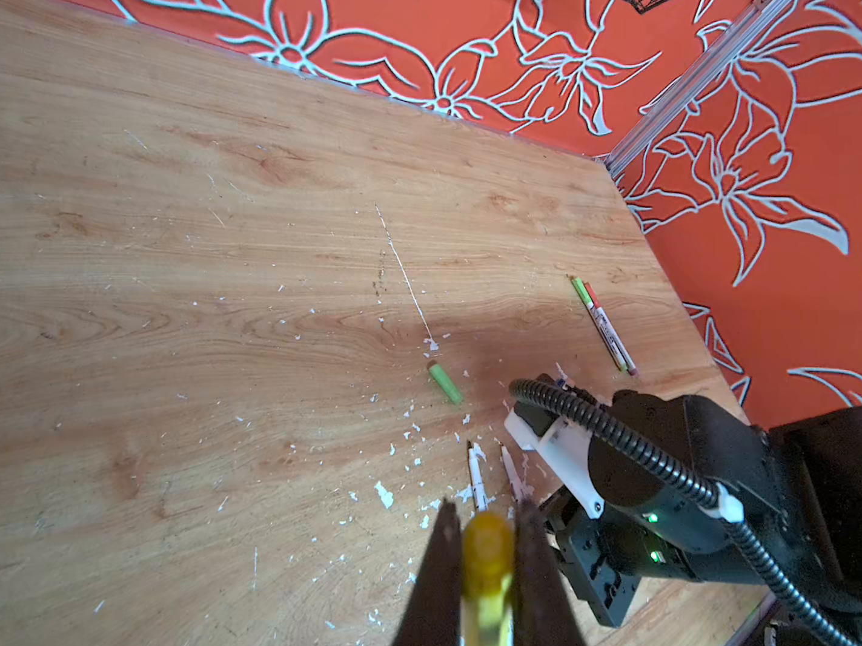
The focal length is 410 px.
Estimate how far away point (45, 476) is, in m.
0.235
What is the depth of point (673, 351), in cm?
66.1
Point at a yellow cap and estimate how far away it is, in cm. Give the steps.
Position in the image: (489, 540)
Opposite edges: (487, 594), (489, 511)
Apparent span = √((489 - 487)² + (594 - 511)²) = 83 px
Physical span ≈ 1.6 cm
Depth = focal length × physical span / apparent span = 410 × 1.6 / 83 = 7.9 cm
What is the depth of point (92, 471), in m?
0.246
